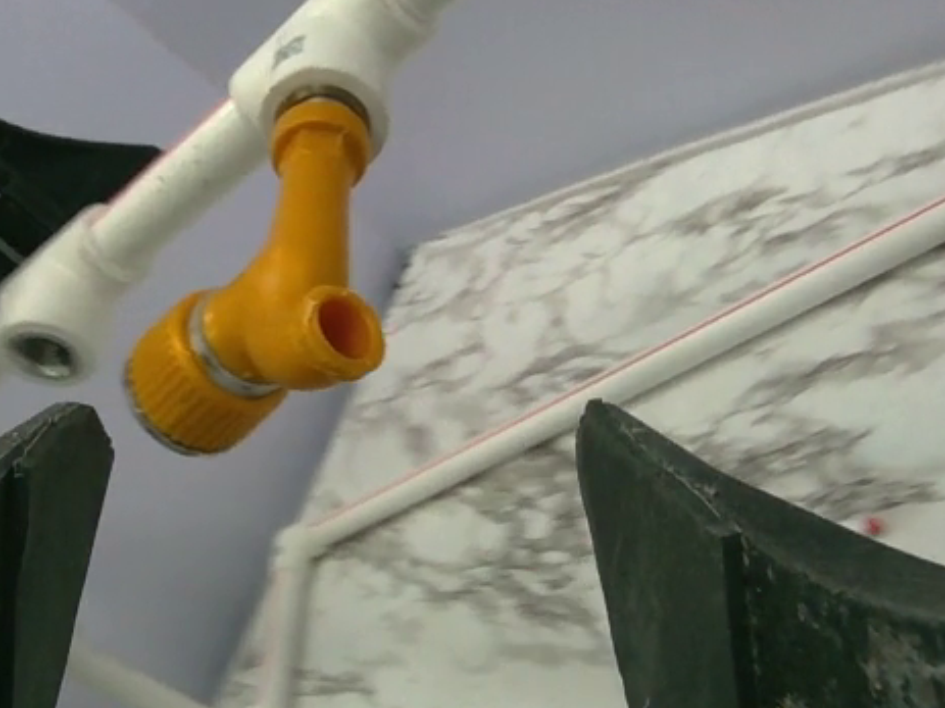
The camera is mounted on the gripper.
Question: Along the approach axis only, how far from the fingertips to the orange-yellow faucet? Use a full sentence.
Answer: Along where the gripper points, the separation between its tips and the orange-yellow faucet is 0.041 m.

Question: In the left-right direction, how far is the orange-yellow faucet from the fingers? Use a full sentence.
Answer: The off-center distance of the orange-yellow faucet from the gripper centerline is 0.019 m to the left.

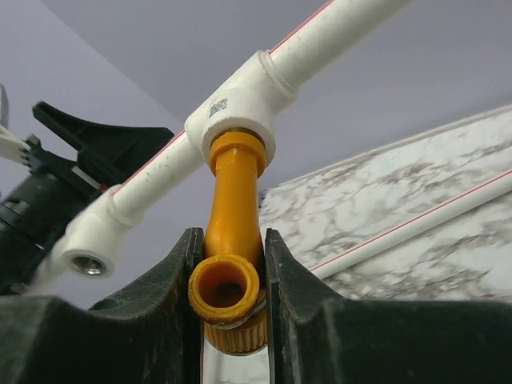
Question: In the left-right direction, how far is the orange-yellow faucet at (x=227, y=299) from the fingers? Use a full sentence.
Answer: The off-center distance of the orange-yellow faucet from the gripper centerline is 0.002 m to the left.

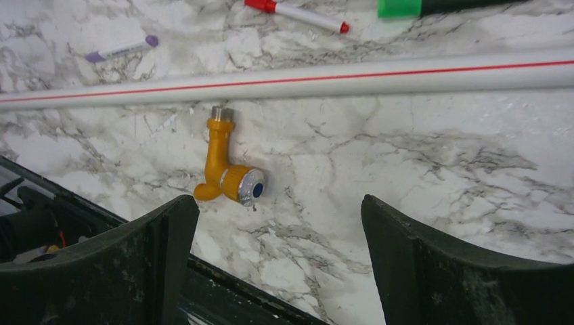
Question: In the left-right direction, how far is the orange-yellow faucet from the fingers? Use a full sentence.
Answer: The off-center distance of the orange-yellow faucet from the gripper centerline is 0.045 m to the left.

